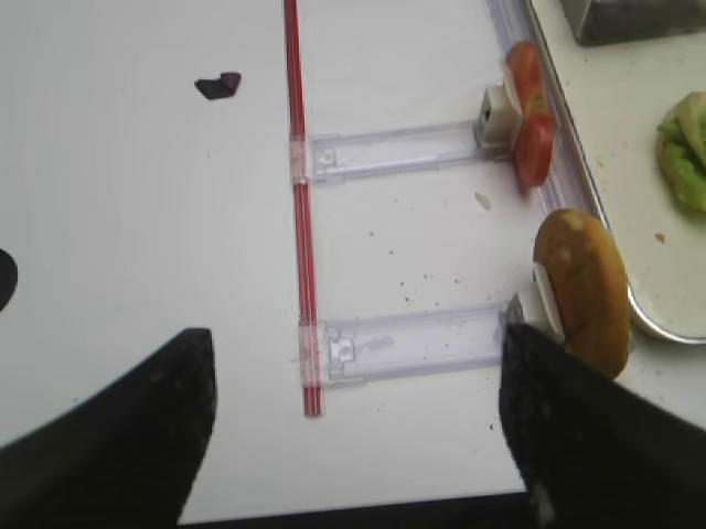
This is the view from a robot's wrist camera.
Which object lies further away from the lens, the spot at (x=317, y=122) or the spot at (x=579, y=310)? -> The spot at (x=317, y=122).
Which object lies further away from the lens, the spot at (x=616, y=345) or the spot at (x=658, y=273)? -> The spot at (x=658, y=273).
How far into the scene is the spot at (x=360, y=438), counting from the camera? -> 30.4cm.
